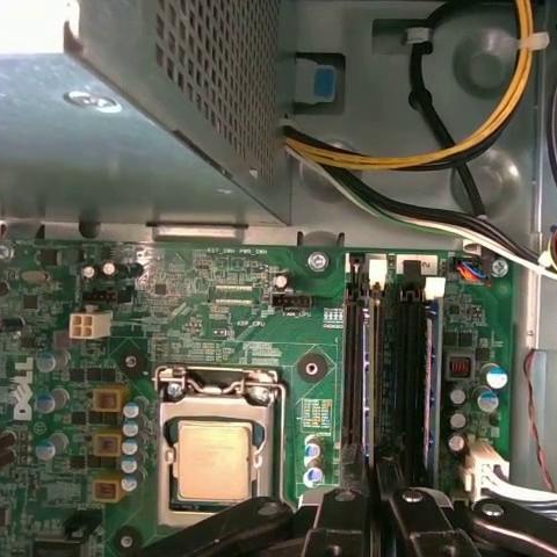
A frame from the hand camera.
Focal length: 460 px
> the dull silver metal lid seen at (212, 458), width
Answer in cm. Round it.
About 3 cm, judging by the image.
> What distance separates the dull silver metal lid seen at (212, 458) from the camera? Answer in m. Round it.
The depth is 0.18 m.
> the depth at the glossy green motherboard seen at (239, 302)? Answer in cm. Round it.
The glossy green motherboard seen at (239, 302) sits about 19 cm away.
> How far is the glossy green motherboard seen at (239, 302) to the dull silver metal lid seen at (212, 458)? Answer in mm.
Around 63 mm.
